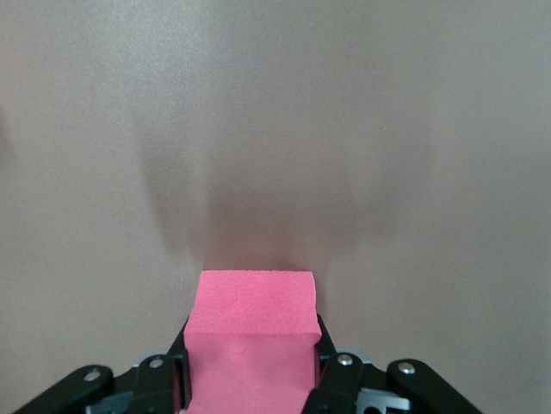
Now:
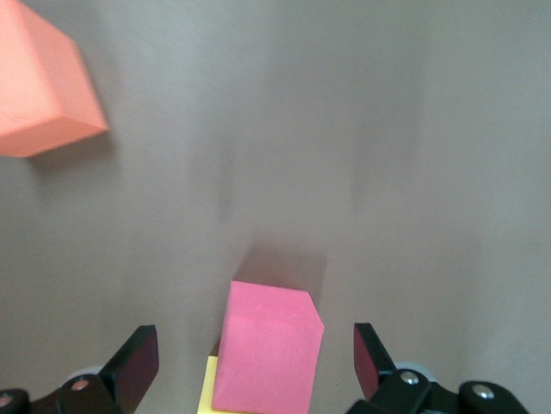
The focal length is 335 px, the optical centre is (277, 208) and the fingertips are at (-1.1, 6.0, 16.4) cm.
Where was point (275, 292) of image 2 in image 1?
[263, 279]
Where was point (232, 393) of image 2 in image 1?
out of view
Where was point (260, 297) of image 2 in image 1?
[239, 291]
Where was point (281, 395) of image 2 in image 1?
out of view
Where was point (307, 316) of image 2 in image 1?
[298, 313]
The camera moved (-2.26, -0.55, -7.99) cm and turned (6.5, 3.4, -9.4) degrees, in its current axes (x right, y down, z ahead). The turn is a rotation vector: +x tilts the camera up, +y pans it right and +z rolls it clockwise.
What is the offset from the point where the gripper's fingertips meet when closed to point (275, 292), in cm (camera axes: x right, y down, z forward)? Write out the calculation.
In image 1: (263, 279)
Lens distortion: small
With the camera's turn undone = (263, 279) rotated by (-6.5, -3.4, 9.4) degrees = (227, 315)
Shift in x = 227 - 275 = -48 px
Pixels from centre = 227 - 277 = -50 px
Depth = (focal length * move right - pixels from centre * move ahead) / shift = (335 * (-2.26) - (-50) * (-7.99)) / (-48) = (-757.1 - 399.5) / (-48) = -1156.6 / (-48) = 24.1 cm
Right of the camera = (x - centre x) * depth / focal length = (275 - 277) * 24.1 / 335 = -0.1 cm
Down from the camera = (y - centre y) * depth / focal length = (292 - 208) * 24.1 / 335 = 6.0 cm
Offset = (right, down, depth) - fingertips = (-0.1, 6.0, 24.1) - (-1.1, 6.0, 16.4) = (1.0, 0.0, 7.7) cm
Is that point where the fingertips would close? no
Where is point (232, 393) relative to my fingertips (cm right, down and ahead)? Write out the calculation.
In image 1: out of view, so can't triangulate
Estimated depth: about 18.4 cm
Right of the camera = (x - centre x) * depth / focal length = (232 - 277) * 18.4 / 335 = -2.5 cm
Down from the camera = (y - centre y) * depth / focal length = (393 - 208) * 18.4 / 335 = 10.2 cm
Offset = (right, down, depth) - fingertips = (-2.5, 10.2, 18.4) - (-1.1, 6.0, 16.4) = (-1.4, 4.2, 2.0) cm
Is that point where the fingertips would close? no
